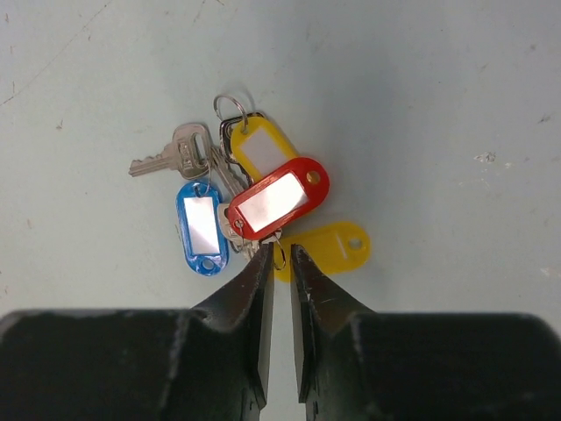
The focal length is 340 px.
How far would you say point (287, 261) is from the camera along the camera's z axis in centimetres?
16.1

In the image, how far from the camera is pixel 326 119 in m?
0.14

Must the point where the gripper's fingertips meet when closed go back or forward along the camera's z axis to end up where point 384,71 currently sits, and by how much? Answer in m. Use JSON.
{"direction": "back", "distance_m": 0.020}

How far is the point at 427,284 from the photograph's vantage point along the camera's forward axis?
0.15m

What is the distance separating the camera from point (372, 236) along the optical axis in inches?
5.89

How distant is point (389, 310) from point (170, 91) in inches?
5.74

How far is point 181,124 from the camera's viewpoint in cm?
16.7

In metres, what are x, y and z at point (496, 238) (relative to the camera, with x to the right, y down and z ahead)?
(0.083, 0.010, 0.132)

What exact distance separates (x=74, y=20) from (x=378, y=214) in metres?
0.18

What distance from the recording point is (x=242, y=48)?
0.479 feet

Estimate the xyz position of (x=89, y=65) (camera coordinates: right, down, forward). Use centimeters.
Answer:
(-10.1, -7.7, 17.6)

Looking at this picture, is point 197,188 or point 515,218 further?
point 197,188

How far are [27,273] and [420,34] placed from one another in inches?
11.35

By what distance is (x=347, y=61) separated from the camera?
0.13 metres

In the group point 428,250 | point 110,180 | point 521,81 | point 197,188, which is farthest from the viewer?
point 110,180

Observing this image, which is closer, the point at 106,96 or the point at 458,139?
the point at 458,139

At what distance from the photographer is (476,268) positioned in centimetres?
13.8

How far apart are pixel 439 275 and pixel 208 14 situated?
0.15 meters

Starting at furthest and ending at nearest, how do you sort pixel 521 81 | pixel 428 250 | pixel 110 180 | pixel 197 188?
1. pixel 110 180
2. pixel 197 188
3. pixel 428 250
4. pixel 521 81

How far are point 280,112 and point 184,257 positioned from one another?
0.10 metres

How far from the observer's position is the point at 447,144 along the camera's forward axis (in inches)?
5.09

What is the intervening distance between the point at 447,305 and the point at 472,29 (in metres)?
0.11

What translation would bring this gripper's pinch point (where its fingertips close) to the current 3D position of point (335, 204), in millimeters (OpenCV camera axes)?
(24, -20, 2)

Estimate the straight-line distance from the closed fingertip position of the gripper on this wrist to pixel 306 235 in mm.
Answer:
14

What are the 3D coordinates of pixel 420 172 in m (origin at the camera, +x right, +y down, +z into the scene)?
(0.054, -0.016, 0.135)

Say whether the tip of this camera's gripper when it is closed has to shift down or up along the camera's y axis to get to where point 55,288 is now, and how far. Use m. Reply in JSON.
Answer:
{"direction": "down", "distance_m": 0.037}

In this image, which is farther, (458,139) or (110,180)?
(110,180)
